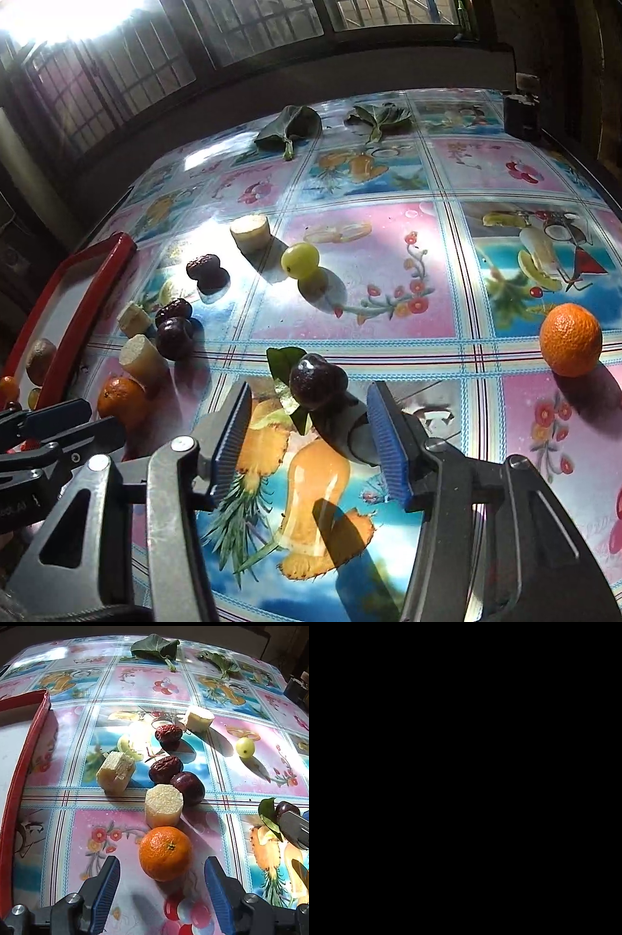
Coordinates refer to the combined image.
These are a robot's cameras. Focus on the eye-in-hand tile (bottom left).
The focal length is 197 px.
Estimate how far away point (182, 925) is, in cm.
12.2
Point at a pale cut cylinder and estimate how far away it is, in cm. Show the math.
Position in the image: (163, 806)
Endpoints: (144, 806), (182, 806)
Apparent span = 182 - 144 = 38 px
True span: about 2.6 cm
Depth = focal length * true span / apparent span = 197 * 2.6 / 38 = 13.5 cm
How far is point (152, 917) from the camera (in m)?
0.12
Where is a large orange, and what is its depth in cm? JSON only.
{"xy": [166, 853], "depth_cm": 11.5}
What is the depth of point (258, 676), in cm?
38.1
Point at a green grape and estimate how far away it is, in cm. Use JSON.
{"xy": [245, 748], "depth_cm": 19.6}
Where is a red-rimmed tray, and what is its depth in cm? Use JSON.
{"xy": [19, 772], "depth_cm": 13.1}
